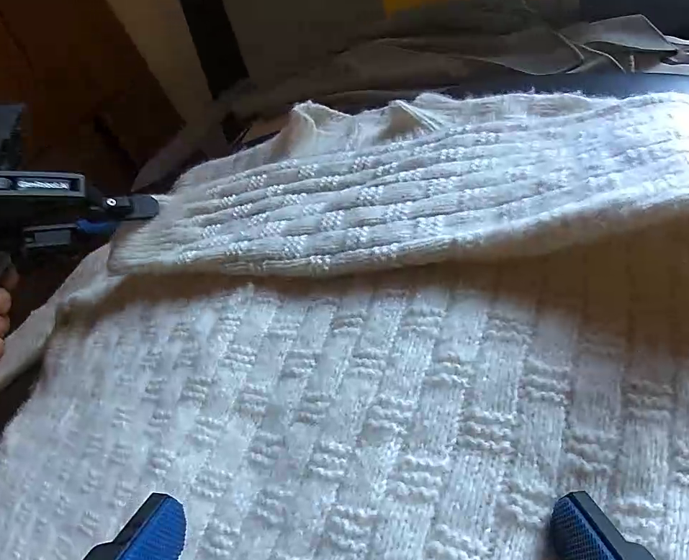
Looking through the camera, point <506, 168> is about 214 mm away.
Measured in 3D, the distance from point <326, 447> to point <386, 414> is 27 mm.
Point <386, 414> is at a depth of 163 mm.
Depth comparison of point <184, 81> and point <576, 477>: the farther is point <184, 81>.
Point <506, 168> and point <461, 121> sit about 92 mm from each other.
From the camera's viewpoint, the closer of point <326, 447> and point <412, 553> is point <412, 553>.
The camera is separated from point <461, 121> by 289 mm.
A straight line from point <412, 553> to point <184, 81> would be 1496 mm long.
